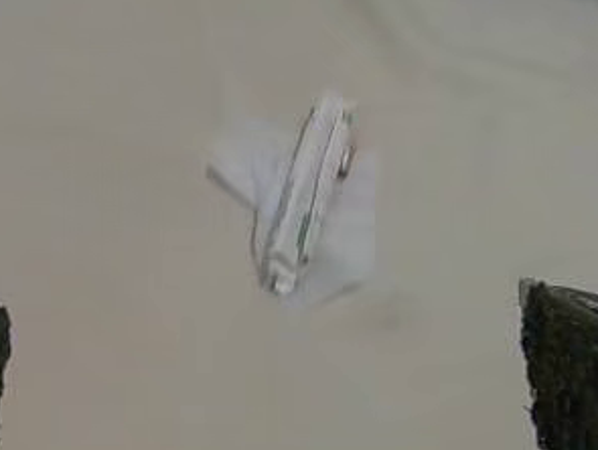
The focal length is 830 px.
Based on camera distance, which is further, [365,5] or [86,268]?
[365,5]

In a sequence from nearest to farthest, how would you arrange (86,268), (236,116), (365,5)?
(86,268), (236,116), (365,5)

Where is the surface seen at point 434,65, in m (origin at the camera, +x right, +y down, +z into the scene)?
(0.089, -0.106, 0.570)

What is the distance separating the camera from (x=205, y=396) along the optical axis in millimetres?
411

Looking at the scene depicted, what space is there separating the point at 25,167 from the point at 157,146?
0.274 ft

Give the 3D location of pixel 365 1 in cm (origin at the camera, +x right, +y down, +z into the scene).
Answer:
(4.7, -16.3, 61.4)

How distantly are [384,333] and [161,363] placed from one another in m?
0.12

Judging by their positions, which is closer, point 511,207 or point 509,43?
point 511,207

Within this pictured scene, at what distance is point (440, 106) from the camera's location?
54.6 centimetres

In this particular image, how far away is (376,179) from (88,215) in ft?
0.57

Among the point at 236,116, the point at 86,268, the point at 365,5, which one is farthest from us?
the point at 365,5

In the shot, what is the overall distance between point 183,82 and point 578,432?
1.592 ft

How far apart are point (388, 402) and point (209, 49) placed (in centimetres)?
28.6

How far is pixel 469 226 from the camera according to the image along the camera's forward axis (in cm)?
48.6

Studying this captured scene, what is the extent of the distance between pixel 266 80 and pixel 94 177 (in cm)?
13.8

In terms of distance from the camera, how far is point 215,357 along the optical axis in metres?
0.42

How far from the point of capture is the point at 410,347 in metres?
0.43

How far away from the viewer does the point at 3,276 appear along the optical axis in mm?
447

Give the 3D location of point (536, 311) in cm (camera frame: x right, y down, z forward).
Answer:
(2.9, 1.1, 10.8)

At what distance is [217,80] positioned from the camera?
1.825ft

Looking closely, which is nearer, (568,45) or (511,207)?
(511,207)

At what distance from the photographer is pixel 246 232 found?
0.47 m

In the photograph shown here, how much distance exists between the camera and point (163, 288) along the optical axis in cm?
44.8
